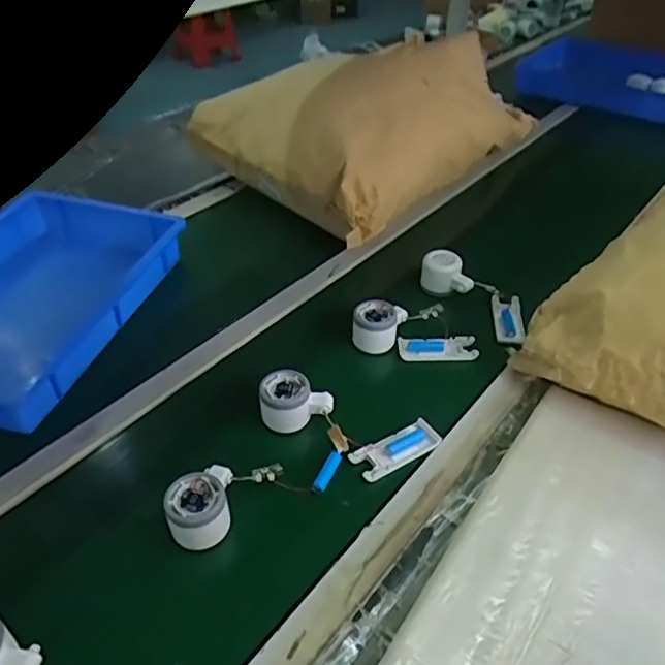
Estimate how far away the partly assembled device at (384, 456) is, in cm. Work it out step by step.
Opposite edges: (260, 382), (434, 448)
Physical size ≈ 21.1 cm
Size in the image = √((434 - 260)² + (448 - 382)²) = 186 px
Focal length ≈ 600 px
Depth = focal length × physical size / size in the image = 600 × 21.1 / 186 = 68.1 cm
